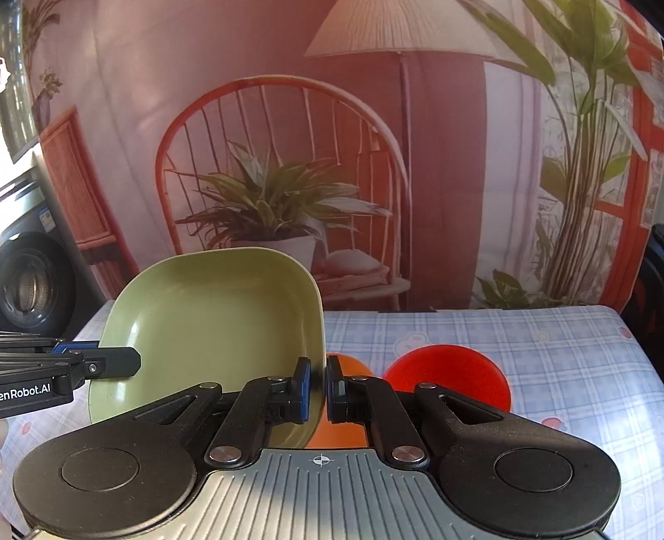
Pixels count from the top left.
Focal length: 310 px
(1) Estimate how far from the lens point (506, 342) is. Answer in a sentence.
Solution: It's 327 millimeters away.
(2) Estimate how far from the lens point (410, 143) is. Answer in a sentence.
Solution: It's 369 millimeters away.
(3) Estimate how far from the lens point (567, 237) is. Answer in a sentence.
Solution: It's 386 millimeters away.
(4) Estimate how far from the lens point (163, 240) is. Answer in a sentence.
Solution: It's 545 millimeters away.
(5) Estimate how far from the lens point (330, 55) is. Answer in a sentence.
Solution: It's 311 millimeters away.
(6) Estimate how far from the lens point (106, 382) is. Answer in a sentence.
Solution: It's 151 millimeters away.
(7) Could you estimate how far point (91, 225) is from the camera? Tell me briefly.
Solution: Maybe 548 millimeters.
(8) So how far is point (506, 342) from point (330, 55)? Answer in a sentence.
Solution: The distance is about 419 millimeters.
